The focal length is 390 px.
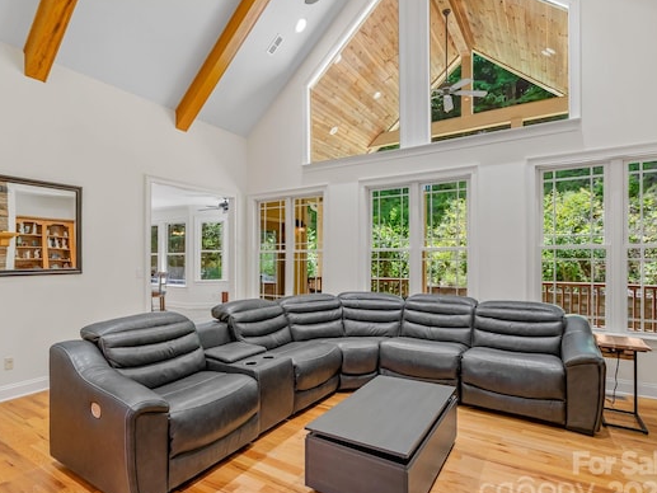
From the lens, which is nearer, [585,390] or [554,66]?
[585,390]

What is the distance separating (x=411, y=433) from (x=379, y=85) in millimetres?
4777

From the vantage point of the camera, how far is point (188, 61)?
16.0 ft

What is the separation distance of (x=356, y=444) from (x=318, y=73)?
5413 mm

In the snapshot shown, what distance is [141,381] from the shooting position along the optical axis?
2482 mm

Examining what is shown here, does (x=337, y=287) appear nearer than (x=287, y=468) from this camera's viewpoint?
No

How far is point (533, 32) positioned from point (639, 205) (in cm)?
231

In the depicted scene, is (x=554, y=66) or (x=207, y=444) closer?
(x=207, y=444)

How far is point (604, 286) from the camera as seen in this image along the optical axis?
4288 millimetres

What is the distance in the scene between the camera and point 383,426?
7.38ft

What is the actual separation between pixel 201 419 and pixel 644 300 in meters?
4.34

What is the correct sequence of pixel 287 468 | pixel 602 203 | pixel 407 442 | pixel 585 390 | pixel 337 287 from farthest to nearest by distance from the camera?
1. pixel 337 287
2. pixel 602 203
3. pixel 585 390
4. pixel 287 468
5. pixel 407 442

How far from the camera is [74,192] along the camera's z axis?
160 inches

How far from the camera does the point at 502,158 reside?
4684 millimetres

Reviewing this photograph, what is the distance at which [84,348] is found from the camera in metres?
2.33

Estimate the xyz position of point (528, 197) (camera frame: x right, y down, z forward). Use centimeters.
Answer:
(218, -54, 454)

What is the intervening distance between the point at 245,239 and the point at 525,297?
4.15 metres

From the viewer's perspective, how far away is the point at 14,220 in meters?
3.58

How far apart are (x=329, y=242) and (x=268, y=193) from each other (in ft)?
4.62

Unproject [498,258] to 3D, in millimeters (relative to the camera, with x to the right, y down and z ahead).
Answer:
(1932, 143, 4666)

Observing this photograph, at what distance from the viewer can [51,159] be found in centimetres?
389

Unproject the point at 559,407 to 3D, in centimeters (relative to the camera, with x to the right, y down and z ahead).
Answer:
(181, 128, 324)

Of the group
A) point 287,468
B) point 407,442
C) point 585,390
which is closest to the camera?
point 407,442
